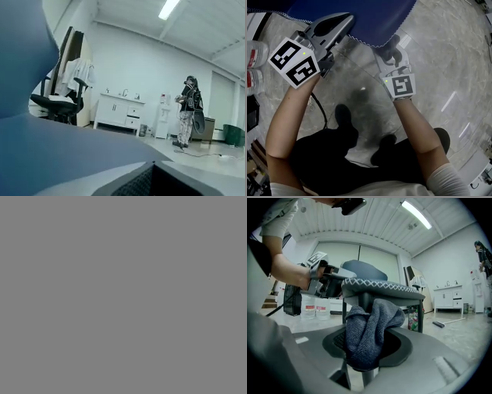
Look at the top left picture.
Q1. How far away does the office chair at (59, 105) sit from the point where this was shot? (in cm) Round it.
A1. 126 cm

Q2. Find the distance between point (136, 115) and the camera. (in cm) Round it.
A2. 267 cm

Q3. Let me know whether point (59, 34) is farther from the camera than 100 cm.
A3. Yes

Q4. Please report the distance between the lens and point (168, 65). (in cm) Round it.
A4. 331 cm

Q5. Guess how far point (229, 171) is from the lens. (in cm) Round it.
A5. 95 cm

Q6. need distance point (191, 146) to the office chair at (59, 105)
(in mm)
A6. 2698 mm

